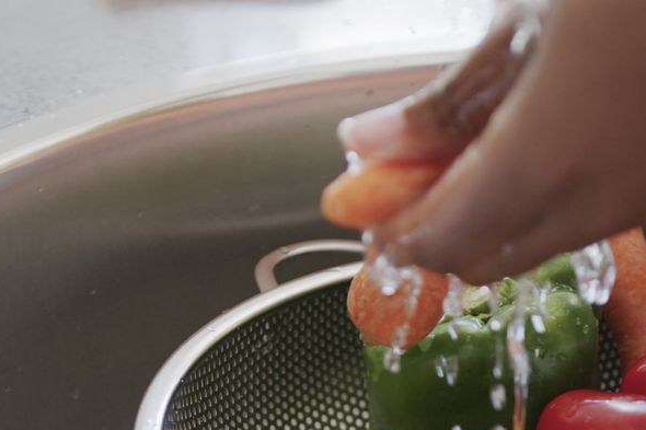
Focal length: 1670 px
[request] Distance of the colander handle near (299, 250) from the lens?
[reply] about 659 millimeters
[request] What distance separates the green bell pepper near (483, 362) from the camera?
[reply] about 588 millimeters
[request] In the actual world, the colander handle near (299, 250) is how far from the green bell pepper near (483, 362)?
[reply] about 111 millimeters
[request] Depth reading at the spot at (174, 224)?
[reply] about 657 millimeters
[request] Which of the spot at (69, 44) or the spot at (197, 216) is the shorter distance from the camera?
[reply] the spot at (197, 216)
